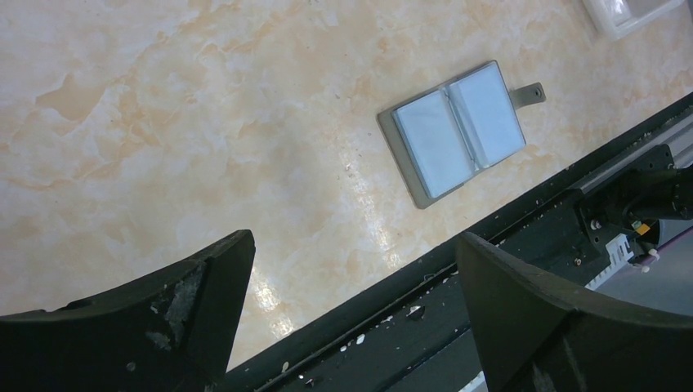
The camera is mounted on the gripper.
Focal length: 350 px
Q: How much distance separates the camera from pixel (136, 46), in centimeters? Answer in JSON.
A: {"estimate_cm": 26.7}
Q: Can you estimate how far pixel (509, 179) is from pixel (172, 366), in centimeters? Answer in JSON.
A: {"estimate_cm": 39.2}
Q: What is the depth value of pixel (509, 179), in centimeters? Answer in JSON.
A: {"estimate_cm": 40.2}
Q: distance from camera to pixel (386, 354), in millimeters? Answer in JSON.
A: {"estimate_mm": 346}
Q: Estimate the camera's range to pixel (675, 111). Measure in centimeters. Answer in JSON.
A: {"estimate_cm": 52.0}
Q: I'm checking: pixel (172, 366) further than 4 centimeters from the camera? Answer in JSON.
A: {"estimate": true}
